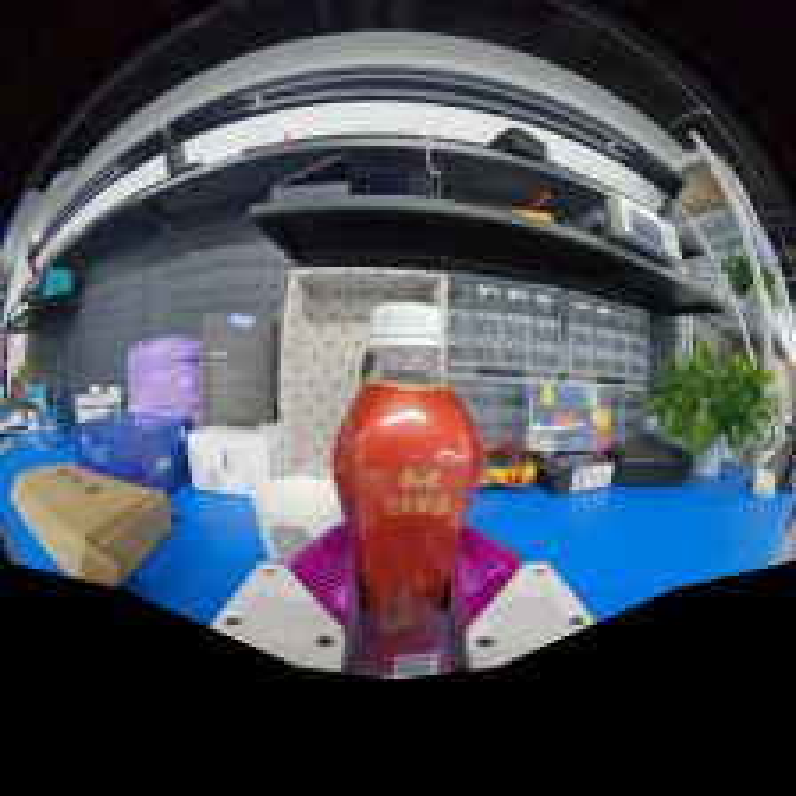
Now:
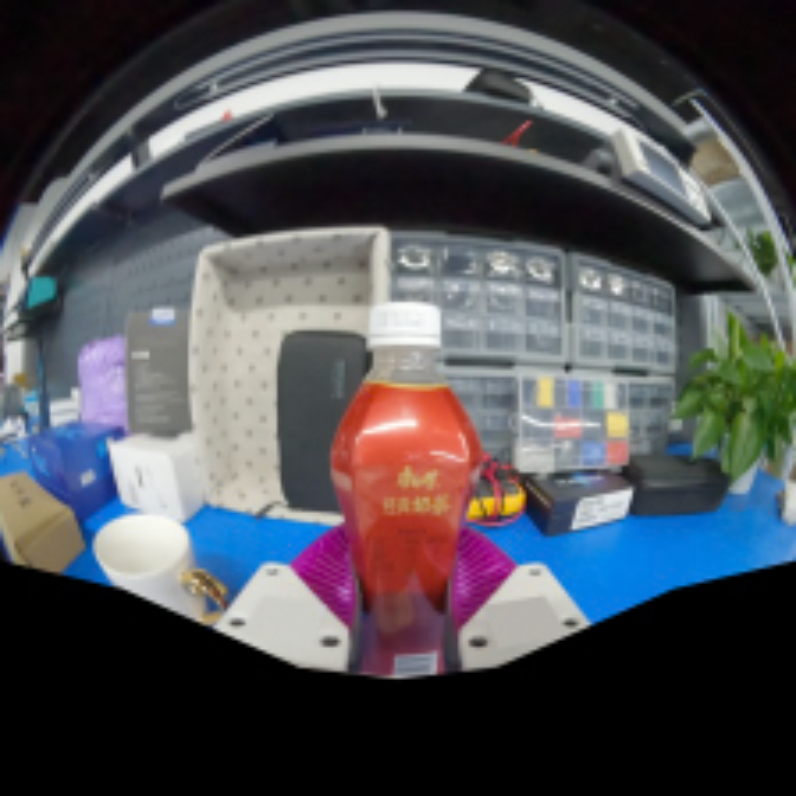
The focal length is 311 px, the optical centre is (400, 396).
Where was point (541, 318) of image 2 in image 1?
[544, 340]
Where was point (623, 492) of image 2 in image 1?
[607, 465]
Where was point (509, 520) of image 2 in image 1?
[526, 484]
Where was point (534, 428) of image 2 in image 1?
[540, 420]
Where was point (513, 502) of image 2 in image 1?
[528, 472]
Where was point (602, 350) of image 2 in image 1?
[588, 364]
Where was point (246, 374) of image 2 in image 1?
[321, 376]
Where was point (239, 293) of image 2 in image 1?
[315, 308]
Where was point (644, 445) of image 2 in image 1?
[622, 437]
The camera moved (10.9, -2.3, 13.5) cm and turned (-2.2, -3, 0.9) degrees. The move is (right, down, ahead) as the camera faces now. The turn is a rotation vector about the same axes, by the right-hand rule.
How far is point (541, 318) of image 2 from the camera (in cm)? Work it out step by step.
In image 1: (544, 340)
Lens distortion: too large to triangulate
Estimated depth ≈ 41.7 cm
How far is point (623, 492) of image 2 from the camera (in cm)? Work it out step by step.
In image 1: (607, 465)
Lens distortion: too large to triangulate
Estimated depth ≈ 31.4 cm
